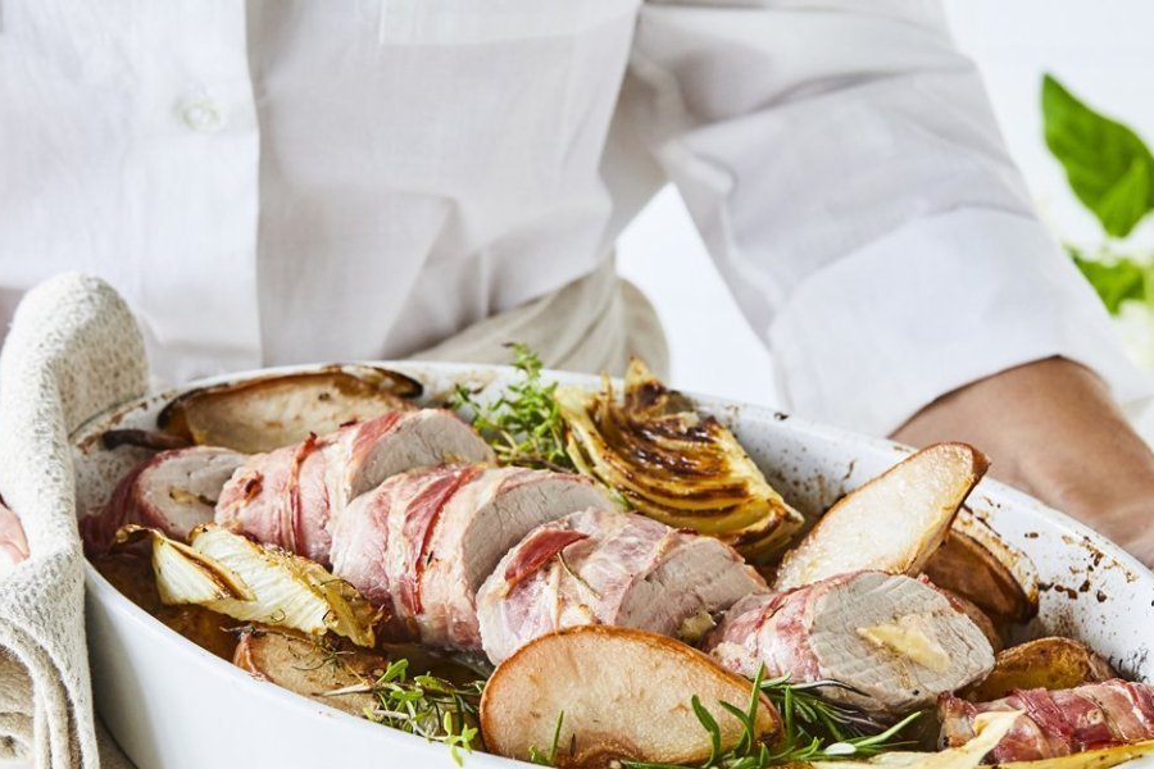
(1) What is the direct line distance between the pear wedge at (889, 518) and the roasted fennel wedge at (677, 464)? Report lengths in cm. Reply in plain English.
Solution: Roughly 8.7 cm.
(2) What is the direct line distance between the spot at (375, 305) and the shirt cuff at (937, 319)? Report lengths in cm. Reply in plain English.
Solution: Roughly 22.6 cm.
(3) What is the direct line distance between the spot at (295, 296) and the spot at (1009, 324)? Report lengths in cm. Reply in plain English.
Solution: Roughly 28.7 cm.
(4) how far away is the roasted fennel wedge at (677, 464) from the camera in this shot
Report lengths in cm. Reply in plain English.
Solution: 92.3 cm.
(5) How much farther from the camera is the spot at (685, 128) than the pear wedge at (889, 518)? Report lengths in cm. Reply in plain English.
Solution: It's 44.0 cm deeper.
